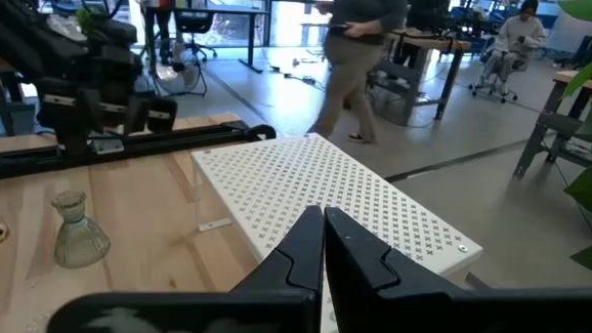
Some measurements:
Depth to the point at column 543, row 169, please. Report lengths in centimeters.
Roughly 284.0 centimeters
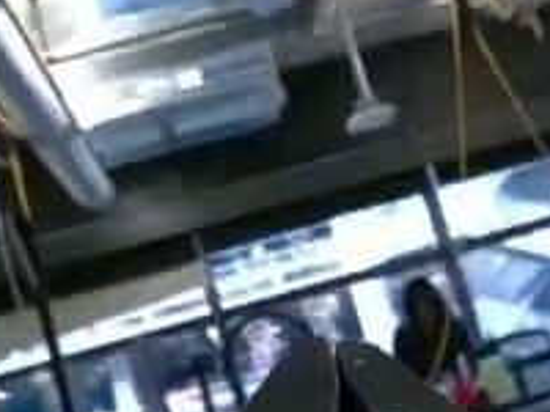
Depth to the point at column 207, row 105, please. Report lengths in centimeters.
Roughly 483.5 centimeters
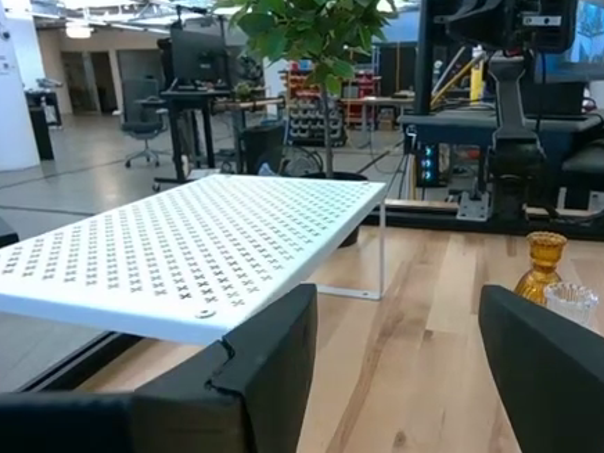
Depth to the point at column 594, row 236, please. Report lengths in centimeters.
Roughly 64.0 centimeters
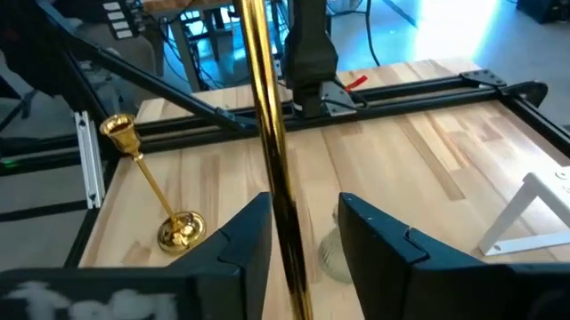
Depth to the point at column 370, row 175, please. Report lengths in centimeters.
Roughly 44.8 centimeters
